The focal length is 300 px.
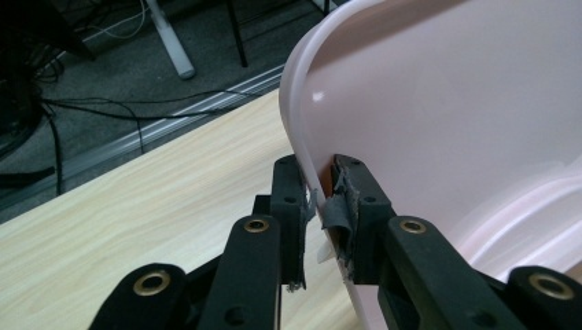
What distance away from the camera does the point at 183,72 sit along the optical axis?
4.177 feet

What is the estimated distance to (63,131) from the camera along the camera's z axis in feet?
3.94

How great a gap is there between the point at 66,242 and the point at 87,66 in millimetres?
1388

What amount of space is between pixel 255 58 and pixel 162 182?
1.11 meters

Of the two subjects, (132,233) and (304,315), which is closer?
(304,315)

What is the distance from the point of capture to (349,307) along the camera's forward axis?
0.27 meters

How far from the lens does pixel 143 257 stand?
303 mm

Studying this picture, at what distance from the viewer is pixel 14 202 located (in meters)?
1.06

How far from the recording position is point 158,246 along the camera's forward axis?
30.8 centimetres

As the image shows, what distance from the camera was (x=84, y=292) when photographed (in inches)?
11.48

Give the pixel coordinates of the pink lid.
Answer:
(445,109)

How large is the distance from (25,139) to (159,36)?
0.72 meters

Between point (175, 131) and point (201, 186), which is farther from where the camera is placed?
point (175, 131)

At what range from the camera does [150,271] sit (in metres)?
0.06

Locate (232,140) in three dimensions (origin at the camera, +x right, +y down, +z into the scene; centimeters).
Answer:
(-7.1, -3.0, 36.5)

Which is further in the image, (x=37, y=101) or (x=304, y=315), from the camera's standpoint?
(x=37, y=101)

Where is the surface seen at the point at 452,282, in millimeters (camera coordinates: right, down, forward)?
(30, 22, 55)

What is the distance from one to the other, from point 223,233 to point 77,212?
0.17 m
